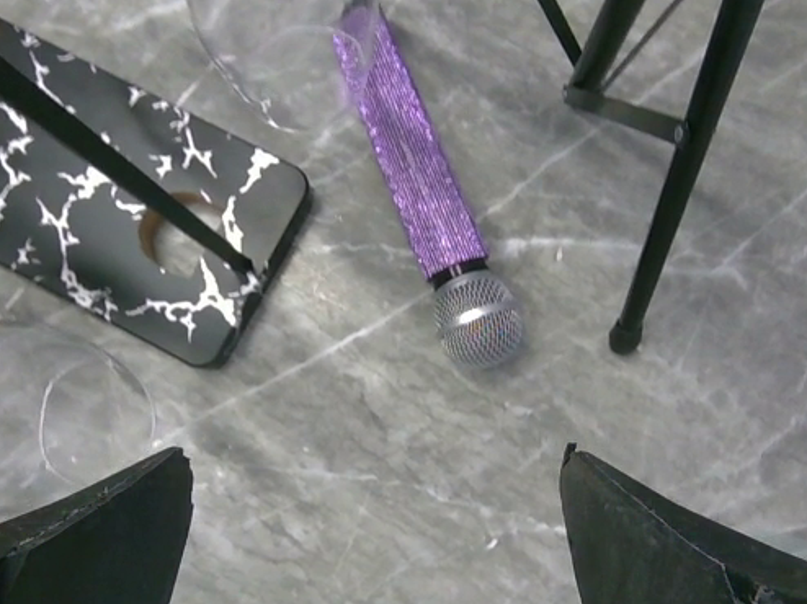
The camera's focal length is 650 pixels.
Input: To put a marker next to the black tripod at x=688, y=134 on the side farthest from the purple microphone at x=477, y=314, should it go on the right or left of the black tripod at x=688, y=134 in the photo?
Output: right
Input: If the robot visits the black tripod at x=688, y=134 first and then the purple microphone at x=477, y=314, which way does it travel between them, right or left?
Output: left
